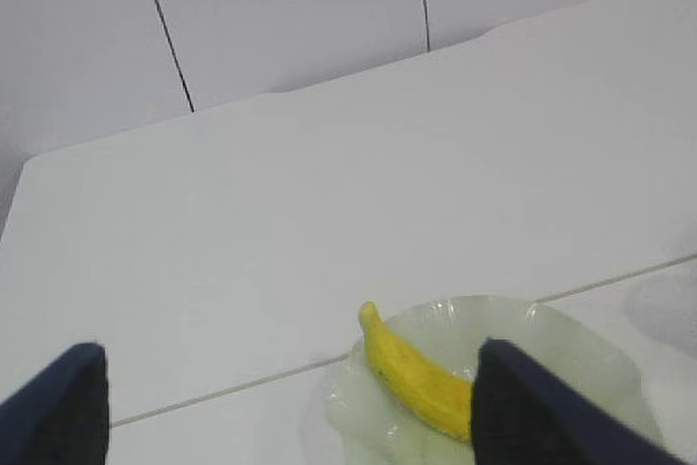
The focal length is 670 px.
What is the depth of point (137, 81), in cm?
106.2
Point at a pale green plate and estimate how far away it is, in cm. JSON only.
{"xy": [401, 462], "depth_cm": 50.2}
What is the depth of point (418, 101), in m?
0.961
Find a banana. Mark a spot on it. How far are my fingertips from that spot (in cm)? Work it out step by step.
Where the fingertips would meet: at (289, 388), depth ≈ 12.0 cm
Banana: at (434, 394), depth ≈ 51.0 cm
Ahead = object depth - fingertip depth = 51.0 - 12.0 = 39.0 cm
Right of the fingertips ≈ 11.7 cm
Down from the fingertips ≈ 10.7 cm
Straight-line distance = √(ahead² + right² + down²) = √(39.0² + 11.7² + 10.7²) = 42.1 cm
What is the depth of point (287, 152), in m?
0.931
